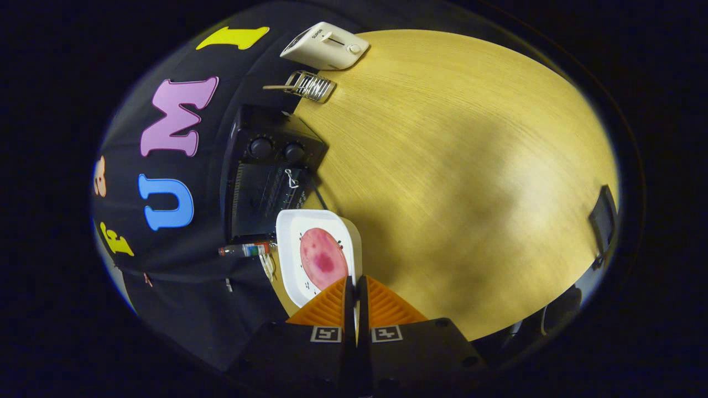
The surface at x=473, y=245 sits sixteen centimetres from the camera.
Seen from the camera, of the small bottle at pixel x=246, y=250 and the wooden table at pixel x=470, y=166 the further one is the small bottle.
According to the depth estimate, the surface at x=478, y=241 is sixteen centimetres from the camera.
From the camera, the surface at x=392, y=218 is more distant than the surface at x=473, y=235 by seven centimetres.
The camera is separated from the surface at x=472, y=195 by seventeen centimetres.
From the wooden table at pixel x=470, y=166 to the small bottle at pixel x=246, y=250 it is sixty-six centimetres.
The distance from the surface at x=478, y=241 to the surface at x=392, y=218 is twelve centimetres.
